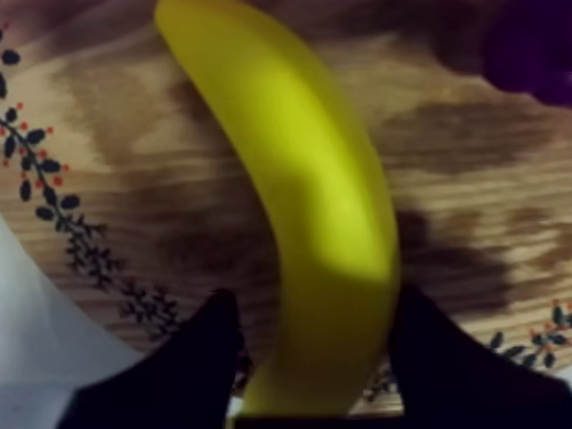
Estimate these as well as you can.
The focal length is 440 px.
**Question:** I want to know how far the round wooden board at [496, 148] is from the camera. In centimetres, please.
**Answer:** Maybe 13.5cm.

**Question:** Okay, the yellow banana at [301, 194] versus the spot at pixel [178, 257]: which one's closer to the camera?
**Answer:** Should be the yellow banana at [301, 194].

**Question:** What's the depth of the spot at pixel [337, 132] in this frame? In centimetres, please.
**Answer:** About 10.1cm.

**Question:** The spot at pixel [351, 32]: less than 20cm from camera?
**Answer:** yes

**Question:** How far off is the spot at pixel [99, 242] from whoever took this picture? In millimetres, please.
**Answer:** It's about 150mm away.

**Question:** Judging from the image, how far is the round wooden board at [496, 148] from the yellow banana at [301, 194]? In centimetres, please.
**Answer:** Roughly 7.6cm.

